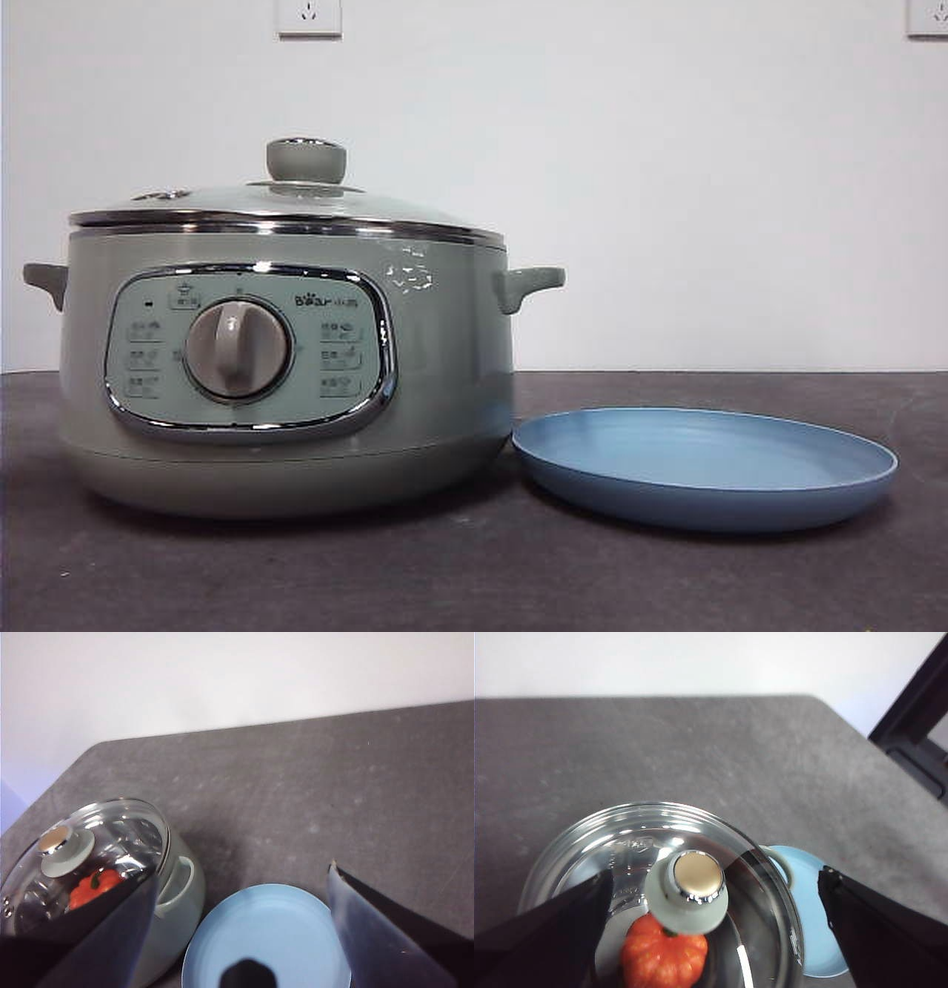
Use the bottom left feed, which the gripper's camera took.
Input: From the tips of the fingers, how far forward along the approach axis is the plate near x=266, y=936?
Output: Around 22.6 centimeters
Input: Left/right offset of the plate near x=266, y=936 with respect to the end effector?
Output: Right by 3.1 centimeters
